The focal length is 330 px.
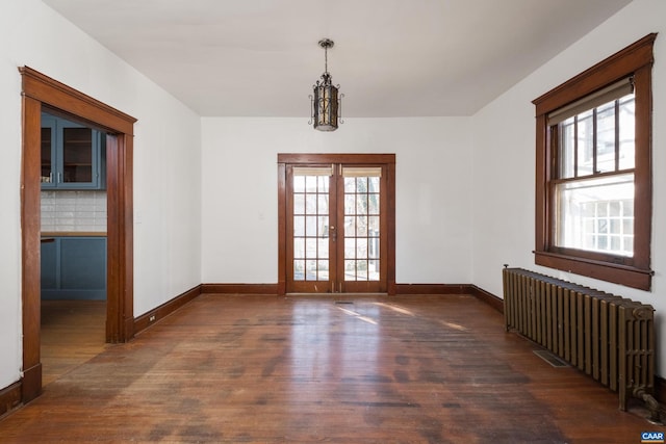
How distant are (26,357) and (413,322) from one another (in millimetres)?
3672

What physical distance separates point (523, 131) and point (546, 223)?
1.21 meters

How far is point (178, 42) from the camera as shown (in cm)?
308

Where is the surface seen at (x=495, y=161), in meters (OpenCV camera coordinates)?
(2.36, -0.88, 4.75)

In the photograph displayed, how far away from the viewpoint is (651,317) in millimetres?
2227

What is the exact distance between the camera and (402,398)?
7.87 feet

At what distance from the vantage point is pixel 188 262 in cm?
507

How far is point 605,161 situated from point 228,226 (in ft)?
16.5

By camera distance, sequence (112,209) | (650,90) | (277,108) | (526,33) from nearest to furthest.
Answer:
(650,90) → (526,33) → (112,209) → (277,108)

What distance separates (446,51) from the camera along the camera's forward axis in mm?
3273

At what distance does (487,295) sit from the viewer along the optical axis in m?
4.91

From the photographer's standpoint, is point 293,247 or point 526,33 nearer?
point 526,33

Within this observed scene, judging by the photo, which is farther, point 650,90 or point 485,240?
point 485,240

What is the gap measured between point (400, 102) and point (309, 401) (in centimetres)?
408

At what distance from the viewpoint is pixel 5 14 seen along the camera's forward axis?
2223 mm

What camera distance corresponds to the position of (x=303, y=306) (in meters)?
4.89

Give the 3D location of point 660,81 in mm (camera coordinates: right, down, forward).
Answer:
(2339, -1004, 2336)

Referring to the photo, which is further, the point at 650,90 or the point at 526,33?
the point at 526,33

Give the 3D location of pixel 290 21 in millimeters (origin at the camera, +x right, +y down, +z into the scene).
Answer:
(-354, -1685, 2742)

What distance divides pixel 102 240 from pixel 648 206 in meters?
6.48

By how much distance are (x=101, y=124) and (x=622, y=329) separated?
4645 mm

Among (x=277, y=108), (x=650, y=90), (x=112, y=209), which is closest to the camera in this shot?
(x=650, y=90)

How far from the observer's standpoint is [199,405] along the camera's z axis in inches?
91.6
